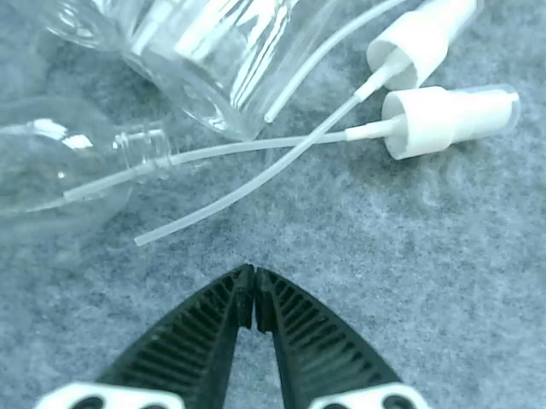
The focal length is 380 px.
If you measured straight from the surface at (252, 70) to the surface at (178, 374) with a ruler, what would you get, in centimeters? 11.0 cm
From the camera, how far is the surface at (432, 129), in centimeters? 12.6 cm
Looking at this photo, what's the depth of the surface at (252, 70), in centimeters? 14.7 cm
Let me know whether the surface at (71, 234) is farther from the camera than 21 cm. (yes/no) no
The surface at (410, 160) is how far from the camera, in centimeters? 14.2 cm
